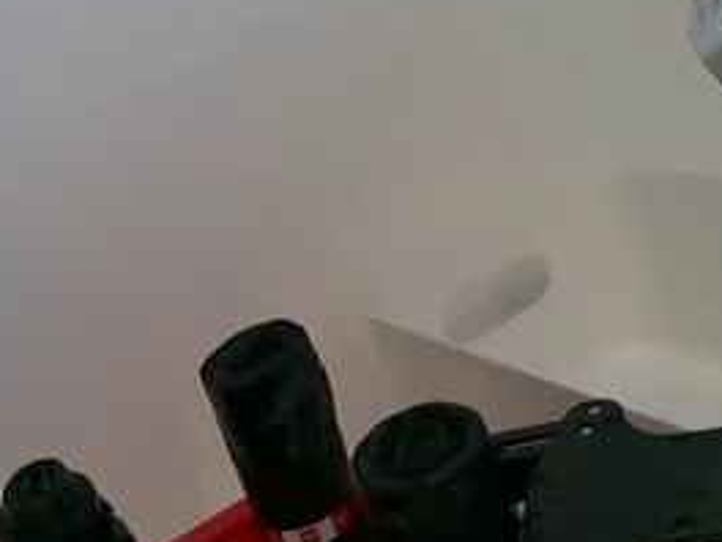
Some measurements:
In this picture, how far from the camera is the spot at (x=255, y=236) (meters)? Close to 0.575 meters.
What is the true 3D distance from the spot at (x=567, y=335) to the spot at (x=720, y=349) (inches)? It comes to 3.2 inches.
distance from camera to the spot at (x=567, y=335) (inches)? It's roughly 25.1 inches from the lens.
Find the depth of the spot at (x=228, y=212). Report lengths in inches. 22.1 inches.
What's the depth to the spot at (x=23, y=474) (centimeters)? I'd estimate 36.4 centimeters.
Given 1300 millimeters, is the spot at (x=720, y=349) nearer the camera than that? yes
